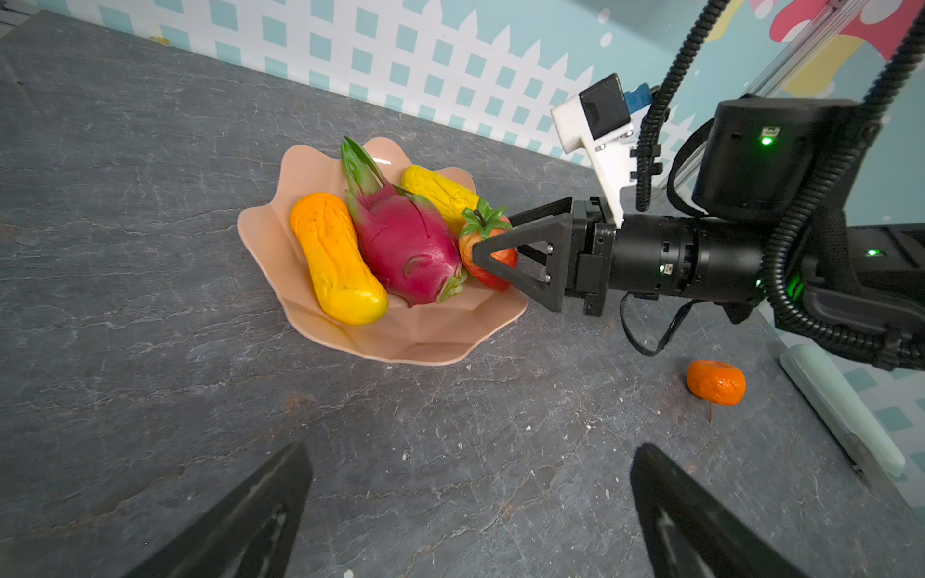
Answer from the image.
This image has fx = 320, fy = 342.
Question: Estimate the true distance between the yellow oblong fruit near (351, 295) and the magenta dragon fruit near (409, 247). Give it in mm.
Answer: 59 mm

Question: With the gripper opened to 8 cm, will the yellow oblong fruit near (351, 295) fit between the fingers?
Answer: yes

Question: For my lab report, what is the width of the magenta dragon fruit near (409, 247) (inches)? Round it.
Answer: 3 in

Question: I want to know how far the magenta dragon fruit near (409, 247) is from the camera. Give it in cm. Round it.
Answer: 27 cm

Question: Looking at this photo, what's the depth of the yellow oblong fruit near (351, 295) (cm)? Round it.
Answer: 25 cm

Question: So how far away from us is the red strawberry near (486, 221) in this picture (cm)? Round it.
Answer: 27 cm

